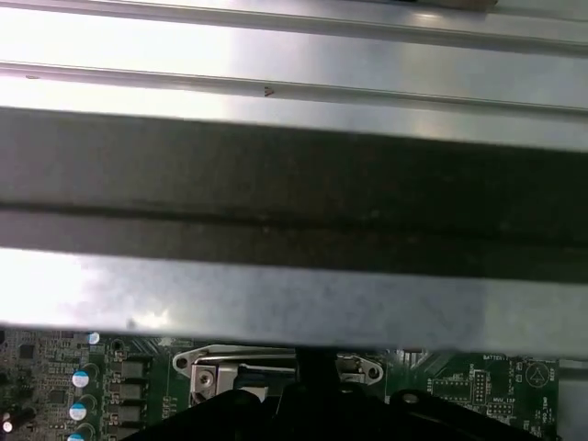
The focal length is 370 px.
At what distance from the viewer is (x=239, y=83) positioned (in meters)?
0.207

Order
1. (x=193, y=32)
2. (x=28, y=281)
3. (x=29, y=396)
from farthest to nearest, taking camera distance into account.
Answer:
(x=193, y=32), (x=29, y=396), (x=28, y=281)

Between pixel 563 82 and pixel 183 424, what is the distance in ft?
0.858

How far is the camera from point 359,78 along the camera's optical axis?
0.687ft

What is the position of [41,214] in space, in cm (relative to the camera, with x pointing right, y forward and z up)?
(-6.2, 8.9, 0.2)

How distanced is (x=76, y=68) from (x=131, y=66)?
0.031 meters

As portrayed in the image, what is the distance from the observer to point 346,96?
0.689 feet

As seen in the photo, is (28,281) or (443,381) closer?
(28,281)

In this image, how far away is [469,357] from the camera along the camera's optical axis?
0.597ft

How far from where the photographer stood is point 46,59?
202mm

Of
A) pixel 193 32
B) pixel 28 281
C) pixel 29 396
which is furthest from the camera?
pixel 193 32

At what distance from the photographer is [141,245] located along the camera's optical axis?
0.090m

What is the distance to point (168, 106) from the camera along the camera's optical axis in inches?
8.10

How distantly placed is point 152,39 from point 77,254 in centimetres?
16.4

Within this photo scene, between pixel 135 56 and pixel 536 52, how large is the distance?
234 millimetres

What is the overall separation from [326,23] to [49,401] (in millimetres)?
247

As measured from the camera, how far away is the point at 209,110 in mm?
207

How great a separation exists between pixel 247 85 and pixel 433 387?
0.189 metres

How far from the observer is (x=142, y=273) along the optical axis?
90 millimetres

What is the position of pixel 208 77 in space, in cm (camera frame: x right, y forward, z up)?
(-4.8, 20.6, 8.4)

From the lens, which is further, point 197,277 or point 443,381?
point 443,381

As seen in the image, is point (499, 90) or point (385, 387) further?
point (499, 90)

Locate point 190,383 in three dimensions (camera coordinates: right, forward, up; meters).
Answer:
(-0.049, 0.176, -0.077)
